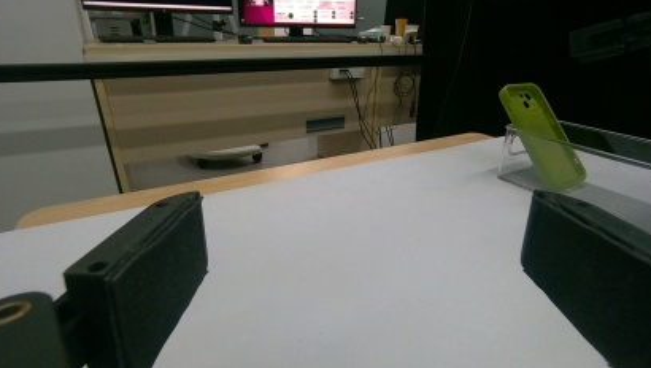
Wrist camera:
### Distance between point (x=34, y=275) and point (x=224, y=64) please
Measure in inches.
34.8 in

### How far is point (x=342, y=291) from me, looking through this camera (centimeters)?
26.5 cm

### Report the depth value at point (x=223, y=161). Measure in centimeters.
215.2 cm

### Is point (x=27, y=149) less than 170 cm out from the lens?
Yep

